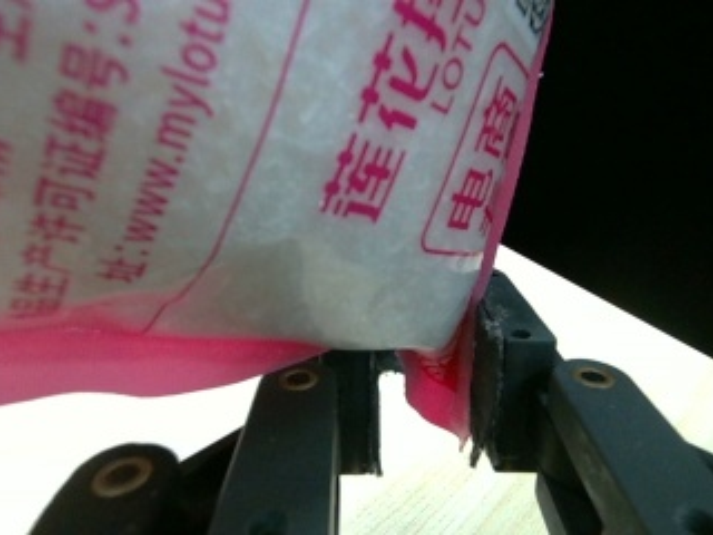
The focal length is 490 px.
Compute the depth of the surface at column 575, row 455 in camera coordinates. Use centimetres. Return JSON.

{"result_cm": 6.2}

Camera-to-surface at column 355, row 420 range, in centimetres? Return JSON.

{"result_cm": 8.0}

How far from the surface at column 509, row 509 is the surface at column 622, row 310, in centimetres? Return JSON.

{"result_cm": 21.0}

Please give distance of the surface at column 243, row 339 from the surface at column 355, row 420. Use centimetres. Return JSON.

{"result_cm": 2.5}

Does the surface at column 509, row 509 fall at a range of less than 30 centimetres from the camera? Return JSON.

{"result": true}

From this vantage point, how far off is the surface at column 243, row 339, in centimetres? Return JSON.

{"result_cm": 6.8}

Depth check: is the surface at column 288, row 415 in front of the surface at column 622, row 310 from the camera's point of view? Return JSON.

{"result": true}

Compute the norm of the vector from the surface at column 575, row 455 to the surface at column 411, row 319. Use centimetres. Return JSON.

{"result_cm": 3.0}

